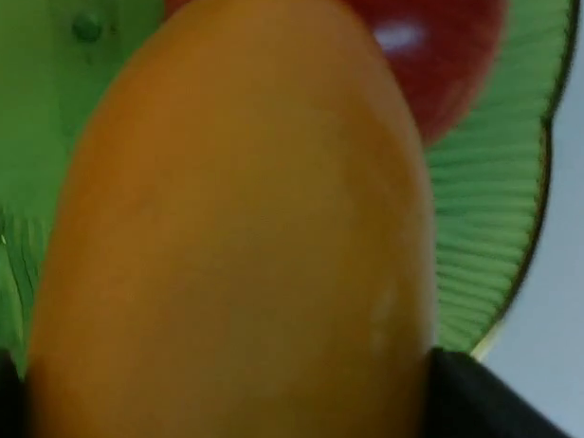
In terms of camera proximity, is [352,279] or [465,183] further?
[465,183]

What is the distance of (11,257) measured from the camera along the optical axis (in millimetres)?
216

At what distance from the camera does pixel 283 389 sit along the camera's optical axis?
0.095m

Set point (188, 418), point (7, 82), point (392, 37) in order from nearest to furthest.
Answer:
point (188, 418) < point (392, 37) < point (7, 82)

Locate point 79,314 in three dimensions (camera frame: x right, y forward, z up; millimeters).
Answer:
(-25, 98, -11)

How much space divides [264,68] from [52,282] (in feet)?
0.123

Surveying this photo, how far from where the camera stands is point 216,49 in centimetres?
10.9

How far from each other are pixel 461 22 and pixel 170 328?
120mm

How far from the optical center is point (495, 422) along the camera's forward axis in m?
0.097

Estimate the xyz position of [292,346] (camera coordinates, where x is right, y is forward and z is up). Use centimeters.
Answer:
(0.0, 9.6, -1.4)

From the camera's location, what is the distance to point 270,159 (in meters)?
0.100

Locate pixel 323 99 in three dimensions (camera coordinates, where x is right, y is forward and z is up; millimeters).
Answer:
(4, 108, 15)

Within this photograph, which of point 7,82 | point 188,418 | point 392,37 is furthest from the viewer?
point 7,82

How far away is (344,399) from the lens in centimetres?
9.8

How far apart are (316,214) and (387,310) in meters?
0.015

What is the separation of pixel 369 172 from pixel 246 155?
17 mm

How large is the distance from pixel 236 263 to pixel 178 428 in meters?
0.019

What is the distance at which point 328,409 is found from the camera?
3.81 inches

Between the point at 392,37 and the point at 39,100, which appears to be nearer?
the point at 392,37

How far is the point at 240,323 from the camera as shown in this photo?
9.5 cm

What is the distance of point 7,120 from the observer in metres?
0.216

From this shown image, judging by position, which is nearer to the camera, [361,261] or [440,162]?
[361,261]

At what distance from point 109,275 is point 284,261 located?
20mm
